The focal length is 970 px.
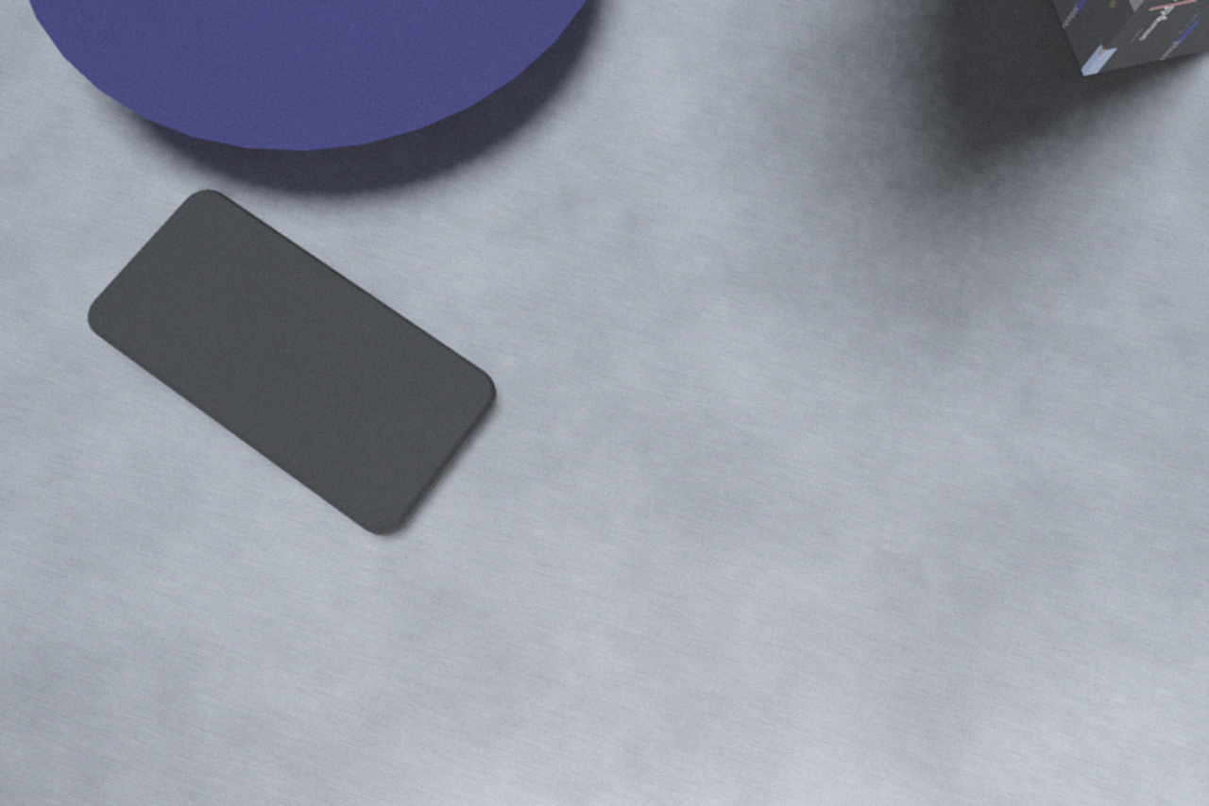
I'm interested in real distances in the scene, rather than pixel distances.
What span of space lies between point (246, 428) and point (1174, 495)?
35.1 centimetres

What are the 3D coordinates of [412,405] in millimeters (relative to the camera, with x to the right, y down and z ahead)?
(-73, 1, 365)

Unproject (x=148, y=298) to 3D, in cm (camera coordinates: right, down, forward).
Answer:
(-17.8, -4.1, 37.7)

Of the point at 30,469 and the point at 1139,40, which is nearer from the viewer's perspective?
the point at 30,469

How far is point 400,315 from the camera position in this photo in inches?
14.83

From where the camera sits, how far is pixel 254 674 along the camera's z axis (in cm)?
34.6

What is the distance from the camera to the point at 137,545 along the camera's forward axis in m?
0.358

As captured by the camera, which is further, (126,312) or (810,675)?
(126,312)

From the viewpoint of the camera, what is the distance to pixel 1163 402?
376 mm

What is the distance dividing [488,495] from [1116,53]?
31.8 cm

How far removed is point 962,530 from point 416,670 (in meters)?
0.208

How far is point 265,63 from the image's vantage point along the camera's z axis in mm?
410

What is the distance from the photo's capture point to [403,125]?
38.0 centimetres

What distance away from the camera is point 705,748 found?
0.340 m

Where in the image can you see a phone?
[295,360]

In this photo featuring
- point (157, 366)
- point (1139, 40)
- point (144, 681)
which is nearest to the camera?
point (144, 681)

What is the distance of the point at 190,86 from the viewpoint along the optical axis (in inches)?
15.55

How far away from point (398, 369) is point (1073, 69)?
0.315m
